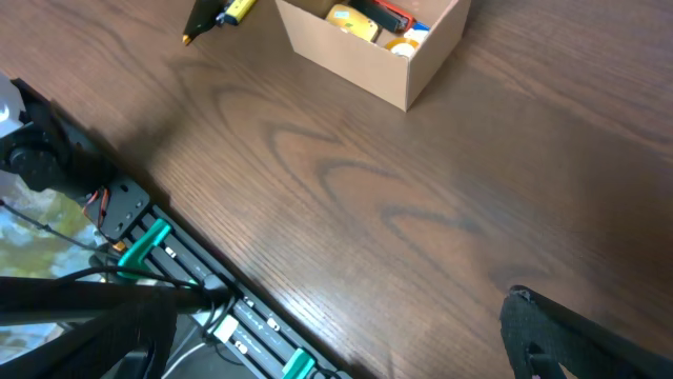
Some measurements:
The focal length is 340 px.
[request] Is the box seen at (393, 75) right of the gripper or left of it?
[reply] right
[request] in gripper frame, up/down to the box seen at (393, 75)? Report lengths in millimeters. Number only. Use signs: + is down.
[reply] -26
